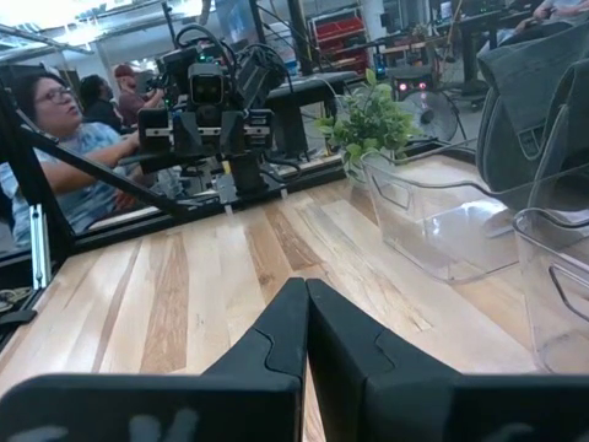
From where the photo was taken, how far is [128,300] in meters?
0.506

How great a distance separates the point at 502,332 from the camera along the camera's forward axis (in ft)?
1.079

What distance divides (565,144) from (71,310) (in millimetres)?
591

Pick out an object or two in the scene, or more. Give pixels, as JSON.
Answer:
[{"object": "person", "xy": [69, 135]}]

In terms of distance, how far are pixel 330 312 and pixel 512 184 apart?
1.580 ft

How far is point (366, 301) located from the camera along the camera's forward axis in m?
0.402

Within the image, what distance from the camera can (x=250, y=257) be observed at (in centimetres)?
54.5

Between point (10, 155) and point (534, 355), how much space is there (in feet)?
2.541

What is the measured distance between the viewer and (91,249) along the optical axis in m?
0.713

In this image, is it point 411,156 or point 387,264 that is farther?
point 411,156

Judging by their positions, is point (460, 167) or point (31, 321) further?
point (460, 167)

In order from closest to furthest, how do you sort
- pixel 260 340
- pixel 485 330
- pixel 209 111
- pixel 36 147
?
pixel 260 340 → pixel 485 330 → pixel 209 111 → pixel 36 147

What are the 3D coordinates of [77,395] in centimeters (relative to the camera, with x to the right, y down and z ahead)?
(-1.9, 1.6, 3.4)

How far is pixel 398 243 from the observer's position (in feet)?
1.613

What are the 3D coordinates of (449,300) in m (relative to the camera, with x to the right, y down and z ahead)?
(0.143, 0.073, 0.377)

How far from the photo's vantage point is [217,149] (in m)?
0.562

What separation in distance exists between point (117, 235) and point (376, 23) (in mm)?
3732

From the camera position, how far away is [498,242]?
1.481 feet
